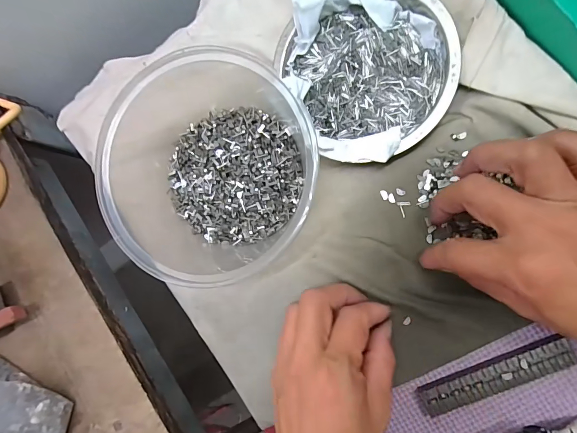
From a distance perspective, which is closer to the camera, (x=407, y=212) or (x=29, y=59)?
(x=407, y=212)

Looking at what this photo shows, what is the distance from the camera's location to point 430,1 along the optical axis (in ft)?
0.75

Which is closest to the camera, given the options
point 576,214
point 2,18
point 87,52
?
point 576,214

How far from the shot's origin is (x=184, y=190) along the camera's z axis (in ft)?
0.88

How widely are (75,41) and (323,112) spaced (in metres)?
0.30

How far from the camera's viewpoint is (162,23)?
44.3 centimetres

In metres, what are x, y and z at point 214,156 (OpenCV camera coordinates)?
(-0.054, -0.044, 0.257)

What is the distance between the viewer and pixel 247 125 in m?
0.26

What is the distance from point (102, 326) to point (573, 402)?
1.098ft

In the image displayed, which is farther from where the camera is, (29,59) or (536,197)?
(29,59)

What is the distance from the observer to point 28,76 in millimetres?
335

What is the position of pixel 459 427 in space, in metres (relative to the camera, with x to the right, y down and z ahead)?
(0.120, 0.148, 0.246)

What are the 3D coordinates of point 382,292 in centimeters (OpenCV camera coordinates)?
(6.7, 5.4, 25.1)

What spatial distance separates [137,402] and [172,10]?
0.44 metres

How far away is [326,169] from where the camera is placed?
26.5 cm

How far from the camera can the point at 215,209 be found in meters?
0.27

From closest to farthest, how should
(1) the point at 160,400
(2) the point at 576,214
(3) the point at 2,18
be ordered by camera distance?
(2) the point at 576,214, (1) the point at 160,400, (3) the point at 2,18

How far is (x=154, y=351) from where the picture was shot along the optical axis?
328 millimetres

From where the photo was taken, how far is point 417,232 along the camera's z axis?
0.817ft

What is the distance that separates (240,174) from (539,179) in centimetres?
17.9

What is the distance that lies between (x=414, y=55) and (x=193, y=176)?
180 mm

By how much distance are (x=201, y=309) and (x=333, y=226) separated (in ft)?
0.42
